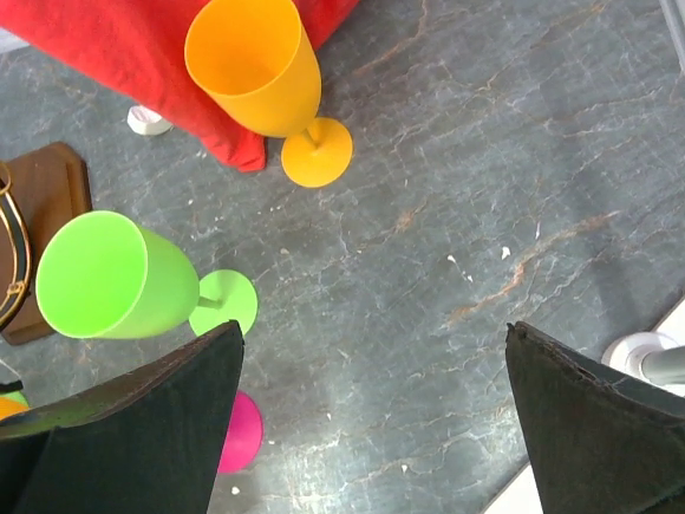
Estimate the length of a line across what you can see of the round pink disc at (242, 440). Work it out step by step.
Real size ≈ 6.4 cm
Edge pixels: (235, 472), (252, 402)
Size in the image = sqrt((252 - 235)^2 + (472 - 402)^2) = 72 px
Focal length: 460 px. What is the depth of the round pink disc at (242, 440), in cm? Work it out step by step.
Distance = focal length * real size / size in the image = 460 * 6.4 / 72 = 40.9 cm
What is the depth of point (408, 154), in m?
0.442
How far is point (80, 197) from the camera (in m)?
0.502
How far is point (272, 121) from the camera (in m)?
0.333
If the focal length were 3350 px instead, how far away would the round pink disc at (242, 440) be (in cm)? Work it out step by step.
Distance = focal length * real size / size in the image = 3350 * 6.4 / 72 = 297.8 cm
